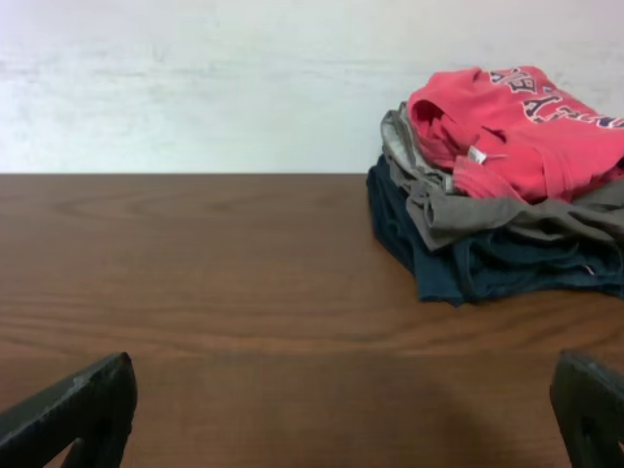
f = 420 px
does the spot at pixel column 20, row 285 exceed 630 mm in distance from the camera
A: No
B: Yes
A
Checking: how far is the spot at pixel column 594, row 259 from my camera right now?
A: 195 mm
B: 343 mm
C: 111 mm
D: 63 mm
B
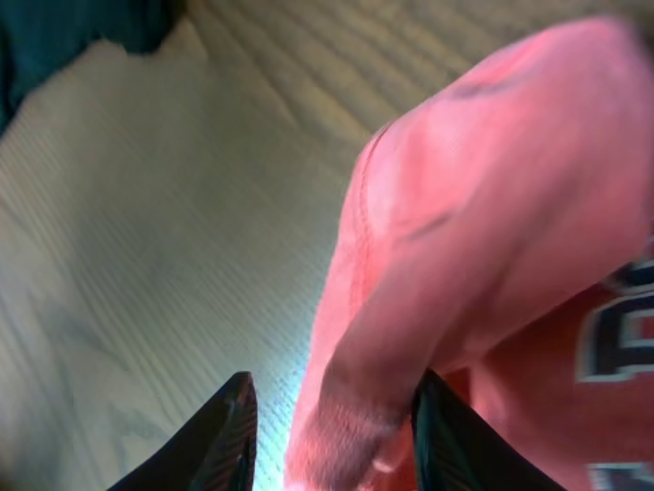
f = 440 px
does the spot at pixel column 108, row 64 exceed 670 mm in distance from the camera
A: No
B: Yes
A
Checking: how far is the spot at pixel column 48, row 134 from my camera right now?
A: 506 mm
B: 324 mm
B
